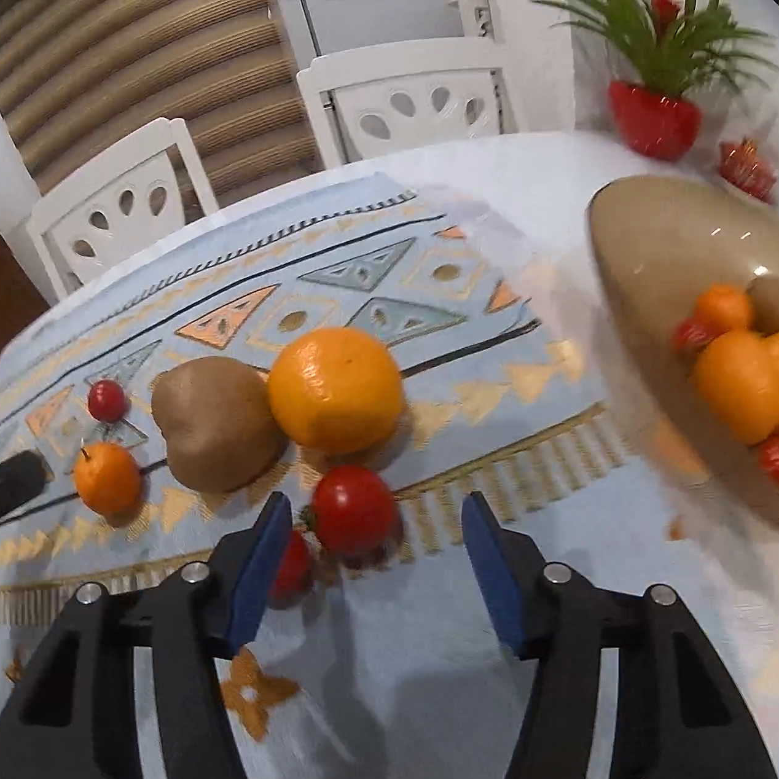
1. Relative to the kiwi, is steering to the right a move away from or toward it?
Away from
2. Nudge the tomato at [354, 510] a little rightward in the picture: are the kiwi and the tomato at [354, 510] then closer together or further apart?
Further apart
